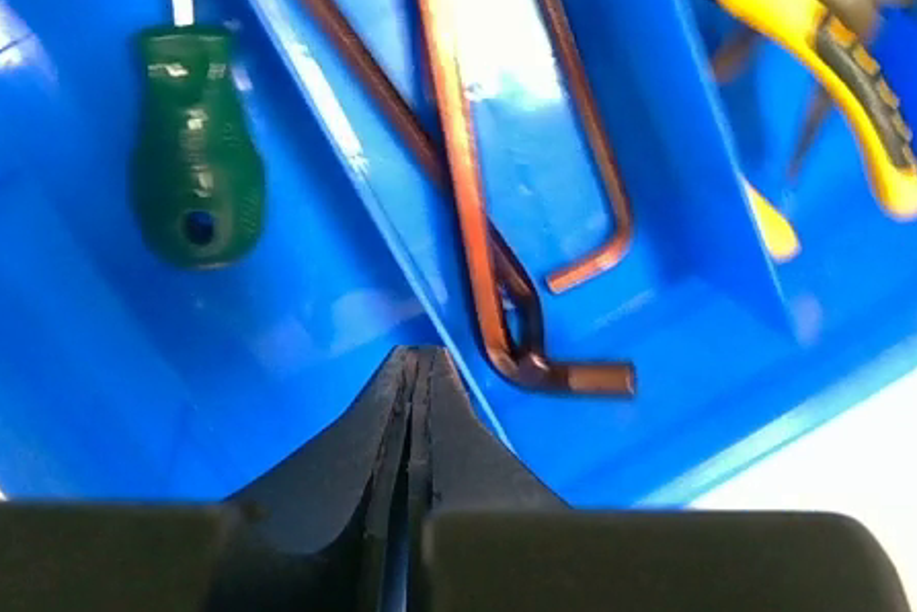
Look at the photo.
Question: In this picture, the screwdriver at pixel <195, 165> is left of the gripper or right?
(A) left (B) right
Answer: A

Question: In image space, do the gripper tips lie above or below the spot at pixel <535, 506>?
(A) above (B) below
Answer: A

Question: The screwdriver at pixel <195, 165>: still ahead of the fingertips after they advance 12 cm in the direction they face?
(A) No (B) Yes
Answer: A

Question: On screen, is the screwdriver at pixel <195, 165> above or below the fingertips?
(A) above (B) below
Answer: A

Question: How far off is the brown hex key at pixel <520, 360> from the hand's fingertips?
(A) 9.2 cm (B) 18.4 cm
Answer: A

